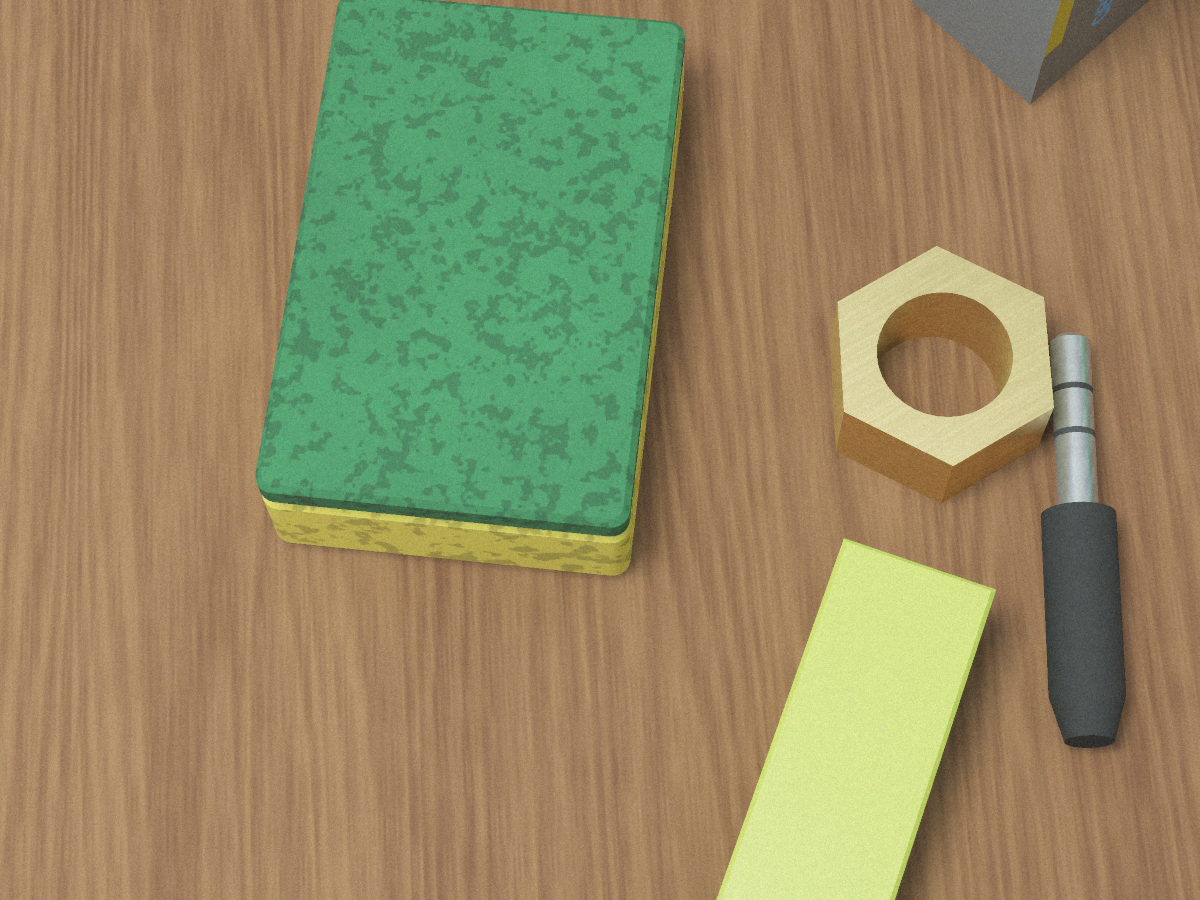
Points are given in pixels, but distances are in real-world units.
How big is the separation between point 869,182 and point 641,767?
10.7 cm

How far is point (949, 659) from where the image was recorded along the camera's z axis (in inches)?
14.28

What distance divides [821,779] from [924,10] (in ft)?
0.463

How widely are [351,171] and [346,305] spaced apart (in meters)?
0.023

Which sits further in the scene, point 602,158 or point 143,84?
point 143,84

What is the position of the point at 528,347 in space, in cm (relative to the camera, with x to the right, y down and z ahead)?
(-1.1, -1.5, 37.5)

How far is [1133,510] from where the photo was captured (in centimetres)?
39.1

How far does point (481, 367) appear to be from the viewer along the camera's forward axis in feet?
1.228

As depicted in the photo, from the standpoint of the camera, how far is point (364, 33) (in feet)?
1.298

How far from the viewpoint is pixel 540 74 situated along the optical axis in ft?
1.287

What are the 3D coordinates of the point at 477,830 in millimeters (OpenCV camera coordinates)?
(-18, 57, 374)

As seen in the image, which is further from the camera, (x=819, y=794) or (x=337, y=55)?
(x=337, y=55)

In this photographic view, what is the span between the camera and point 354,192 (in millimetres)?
385

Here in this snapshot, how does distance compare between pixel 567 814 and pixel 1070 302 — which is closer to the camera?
pixel 567 814

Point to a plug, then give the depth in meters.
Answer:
(1081, 565), 0.376 meters

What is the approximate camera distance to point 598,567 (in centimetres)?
38.3

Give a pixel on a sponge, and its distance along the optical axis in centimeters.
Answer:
(476, 286), 37.9 centimeters

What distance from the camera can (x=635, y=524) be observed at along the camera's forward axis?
0.392 metres

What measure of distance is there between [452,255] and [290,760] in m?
0.081
